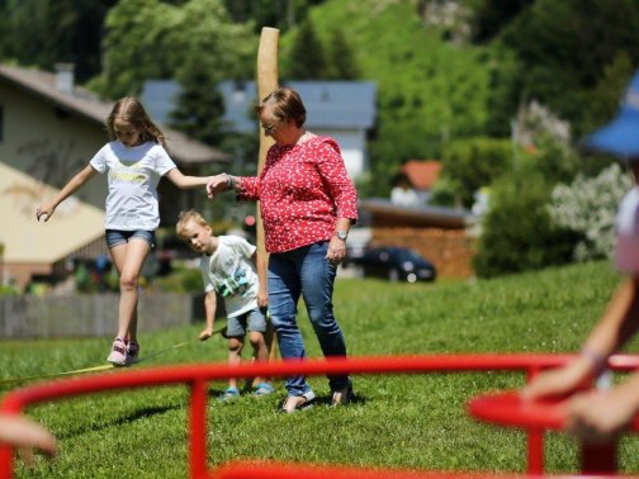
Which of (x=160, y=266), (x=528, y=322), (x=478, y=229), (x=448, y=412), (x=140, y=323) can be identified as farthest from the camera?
(x=478, y=229)

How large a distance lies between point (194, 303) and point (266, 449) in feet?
110

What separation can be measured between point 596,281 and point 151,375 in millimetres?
16875

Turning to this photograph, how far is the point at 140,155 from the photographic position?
10866 mm

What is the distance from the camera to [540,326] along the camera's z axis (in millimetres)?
15108

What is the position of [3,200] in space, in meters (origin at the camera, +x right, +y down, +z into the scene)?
(-10.88, -1.33, 51.33)

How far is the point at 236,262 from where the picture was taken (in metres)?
12.0

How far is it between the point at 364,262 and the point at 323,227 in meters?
58.8

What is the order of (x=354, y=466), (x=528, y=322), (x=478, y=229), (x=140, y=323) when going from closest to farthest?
(x=354, y=466), (x=528, y=322), (x=140, y=323), (x=478, y=229)

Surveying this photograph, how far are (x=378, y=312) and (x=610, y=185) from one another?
101ft

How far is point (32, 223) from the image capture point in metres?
51.2

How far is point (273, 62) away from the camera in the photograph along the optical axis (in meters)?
12.9

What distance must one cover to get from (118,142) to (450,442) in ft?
11.7

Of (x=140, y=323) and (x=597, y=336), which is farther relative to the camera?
(x=140, y=323)

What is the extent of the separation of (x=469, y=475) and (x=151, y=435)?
300 centimetres

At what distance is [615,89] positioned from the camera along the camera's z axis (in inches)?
2515

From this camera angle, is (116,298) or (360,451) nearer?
(360,451)

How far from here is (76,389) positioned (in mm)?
4451

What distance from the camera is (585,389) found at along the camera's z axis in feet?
13.9

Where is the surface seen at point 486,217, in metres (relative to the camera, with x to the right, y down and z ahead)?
(5.66, -0.75, 51.20)

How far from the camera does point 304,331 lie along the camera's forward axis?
64.3 feet

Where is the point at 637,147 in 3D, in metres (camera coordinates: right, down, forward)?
(0.77, -0.22, 3.65)

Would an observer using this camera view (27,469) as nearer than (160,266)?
Yes
